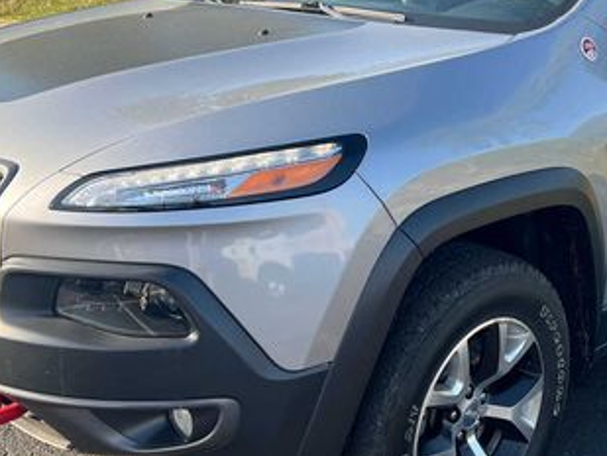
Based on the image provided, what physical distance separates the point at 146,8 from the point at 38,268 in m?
1.61

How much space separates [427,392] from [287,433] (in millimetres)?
401

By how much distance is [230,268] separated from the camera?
204cm

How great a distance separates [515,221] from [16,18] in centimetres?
1416

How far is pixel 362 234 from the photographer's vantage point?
2.15 meters

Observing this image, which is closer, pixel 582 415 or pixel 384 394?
pixel 384 394

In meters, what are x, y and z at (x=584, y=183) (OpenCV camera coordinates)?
(0.76, -0.12, 2.66)

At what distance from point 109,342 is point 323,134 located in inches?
24.6

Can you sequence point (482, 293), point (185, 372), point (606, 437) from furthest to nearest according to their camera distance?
1. point (606, 437)
2. point (482, 293)
3. point (185, 372)

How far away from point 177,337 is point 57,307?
27 centimetres

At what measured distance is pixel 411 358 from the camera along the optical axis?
232 cm

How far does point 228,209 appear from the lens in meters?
2.06

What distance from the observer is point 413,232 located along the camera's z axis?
2.24 meters

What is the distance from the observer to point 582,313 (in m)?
2.92

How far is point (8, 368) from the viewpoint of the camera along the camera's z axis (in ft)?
7.02

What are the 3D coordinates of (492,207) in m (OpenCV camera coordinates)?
(0.46, -0.05, 2.41)

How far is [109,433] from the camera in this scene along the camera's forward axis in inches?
84.4

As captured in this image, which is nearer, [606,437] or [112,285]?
[112,285]

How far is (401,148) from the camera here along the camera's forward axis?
224 centimetres

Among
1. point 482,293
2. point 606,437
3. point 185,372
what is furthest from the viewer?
point 606,437

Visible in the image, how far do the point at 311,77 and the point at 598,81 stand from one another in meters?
0.88

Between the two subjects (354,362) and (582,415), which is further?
(582,415)

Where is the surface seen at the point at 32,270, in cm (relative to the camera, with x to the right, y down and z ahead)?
(-55, 9, 208)
